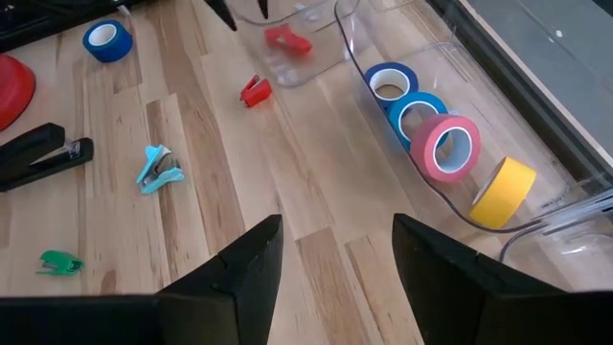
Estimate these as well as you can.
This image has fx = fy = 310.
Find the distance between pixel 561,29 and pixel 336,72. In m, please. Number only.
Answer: 0.272
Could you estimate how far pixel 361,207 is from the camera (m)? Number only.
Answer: 0.319
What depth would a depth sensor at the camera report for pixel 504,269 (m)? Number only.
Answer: 0.067
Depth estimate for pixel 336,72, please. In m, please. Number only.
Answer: 0.397
